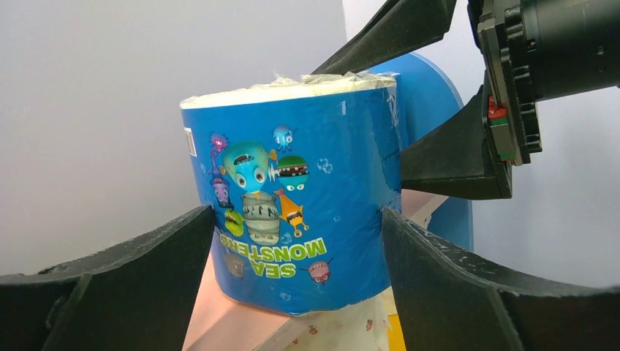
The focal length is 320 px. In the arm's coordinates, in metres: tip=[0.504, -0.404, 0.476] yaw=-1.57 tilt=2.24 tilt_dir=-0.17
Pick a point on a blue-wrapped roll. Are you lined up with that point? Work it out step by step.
Blue-wrapped roll: at (292, 146)
Spot straight below the gripper: (317, 314)
Gap right in the picture ~ 0.006 m (as if seen from straight overhead; perspective puts the point's pixel left of the landing spot)
Gap up in the picture ~ -0.016 m (as if seen from straight overhead; perspective puts the point's pixel above the landing spot)
Picture right, in the arm's axes = (cos(yaw), sin(yaw)) = (cos(-1.57), sin(-1.57)) = (0.001, -1.000)
Picture up, in the arm's axes = (-sin(yaw), cos(yaw)) = (1.000, 0.001)
Move = gap right * picture right + gap up * picture up = 0.006 * (0.001, -1.000) + (-0.016) * (1.000, 0.001) = (-0.016, -0.006) m
Target = tip + move = (0.504, -0.404) + (-0.016, -0.006) = (0.488, -0.410) m
Distance to move = sqrt((-0.016)**2 + (-0.006)**2) = 0.017 m
Lined up (within 0.02 m)? 0.017 < 0.02, so yes
